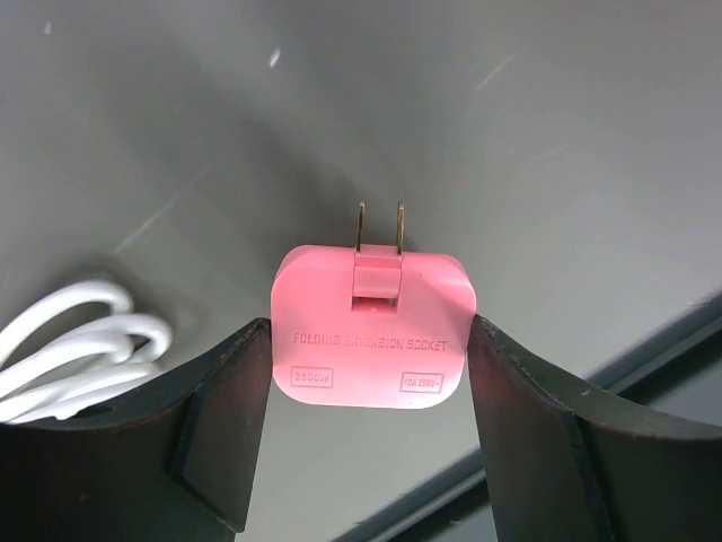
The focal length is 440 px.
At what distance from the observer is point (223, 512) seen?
98mm

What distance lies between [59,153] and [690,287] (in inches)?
10.15

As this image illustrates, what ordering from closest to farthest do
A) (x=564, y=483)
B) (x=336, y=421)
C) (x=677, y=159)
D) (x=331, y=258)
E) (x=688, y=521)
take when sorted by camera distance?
(x=688, y=521) < (x=564, y=483) < (x=331, y=258) < (x=677, y=159) < (x=336, y=421)

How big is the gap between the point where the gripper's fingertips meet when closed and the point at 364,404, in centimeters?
2.7

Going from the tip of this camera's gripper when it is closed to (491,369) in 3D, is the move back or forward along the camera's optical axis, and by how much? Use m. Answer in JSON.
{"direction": "back", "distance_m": 0.035}

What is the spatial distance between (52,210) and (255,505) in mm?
167

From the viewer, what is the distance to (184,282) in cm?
16.8

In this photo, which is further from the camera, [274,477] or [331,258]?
[274,477]

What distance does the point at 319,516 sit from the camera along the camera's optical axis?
0.766 feet

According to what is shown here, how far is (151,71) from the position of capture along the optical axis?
137 millimetres

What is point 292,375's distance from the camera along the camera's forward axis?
5.77 inches

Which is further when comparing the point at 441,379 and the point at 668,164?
the point at 668,164

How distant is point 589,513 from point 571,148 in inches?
5.30

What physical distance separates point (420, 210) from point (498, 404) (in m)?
0.08

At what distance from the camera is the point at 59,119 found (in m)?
0.14

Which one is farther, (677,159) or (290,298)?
(677,159)

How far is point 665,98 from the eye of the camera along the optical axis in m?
0.16

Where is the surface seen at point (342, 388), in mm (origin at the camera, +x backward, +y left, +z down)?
(-149, 8, 40)

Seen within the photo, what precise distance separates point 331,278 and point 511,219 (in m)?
0.08

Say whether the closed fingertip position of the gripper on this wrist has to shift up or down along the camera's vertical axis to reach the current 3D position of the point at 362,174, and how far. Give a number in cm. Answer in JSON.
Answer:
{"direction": "up", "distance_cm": 5.4}

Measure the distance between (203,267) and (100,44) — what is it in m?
0.08

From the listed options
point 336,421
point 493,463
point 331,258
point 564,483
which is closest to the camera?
point 564,483

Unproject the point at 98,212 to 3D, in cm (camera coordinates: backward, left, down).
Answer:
(-15.4, 9.4, -2.1)

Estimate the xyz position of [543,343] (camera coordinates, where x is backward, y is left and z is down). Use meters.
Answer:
(-0.201, -0.081, 0.033)

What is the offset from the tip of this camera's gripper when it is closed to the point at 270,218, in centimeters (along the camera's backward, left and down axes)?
(-1.2, 3.6, -3.9)

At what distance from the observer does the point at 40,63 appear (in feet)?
0.44

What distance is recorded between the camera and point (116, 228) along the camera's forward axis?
0.514 feet
